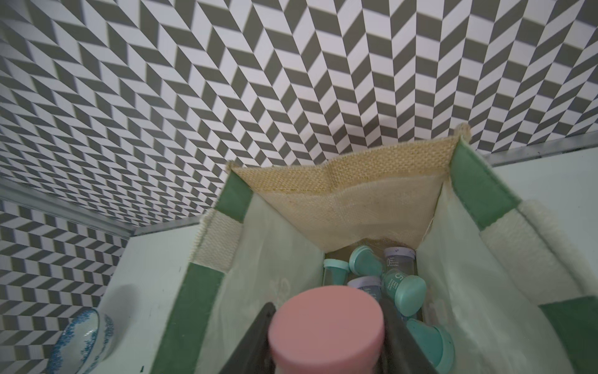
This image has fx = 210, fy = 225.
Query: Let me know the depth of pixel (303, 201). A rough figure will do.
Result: 0.19 meters
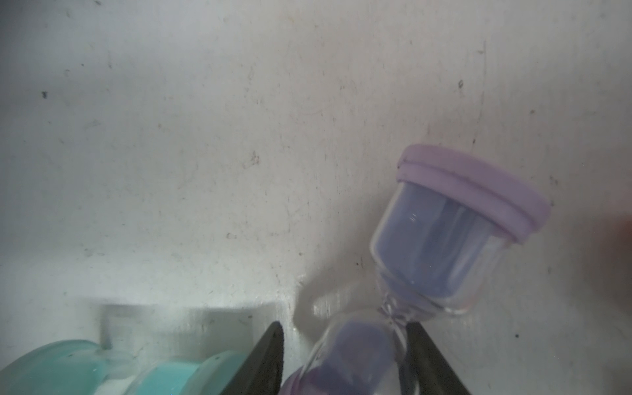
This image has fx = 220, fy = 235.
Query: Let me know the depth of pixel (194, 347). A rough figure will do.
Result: 0.11 meters
